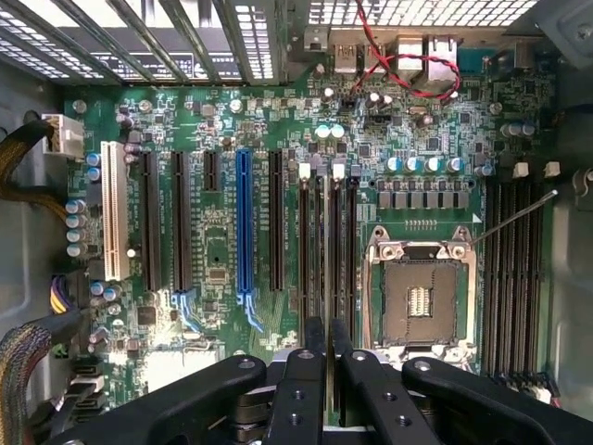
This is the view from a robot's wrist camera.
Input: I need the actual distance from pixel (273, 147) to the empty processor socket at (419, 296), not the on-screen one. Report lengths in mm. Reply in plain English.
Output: Straight-line distance, pixel (273, 147) to the empty processor socket at (419, 296): 139 millimetres.
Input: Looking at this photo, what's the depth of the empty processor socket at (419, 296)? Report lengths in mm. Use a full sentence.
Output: The range from the camera to the empty processor socket at (419, 296) is 246 millimetres.
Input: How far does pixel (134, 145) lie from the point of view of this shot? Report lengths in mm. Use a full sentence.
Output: By my estimate, pixel (134, 145) is 231 millimetres from the camera.
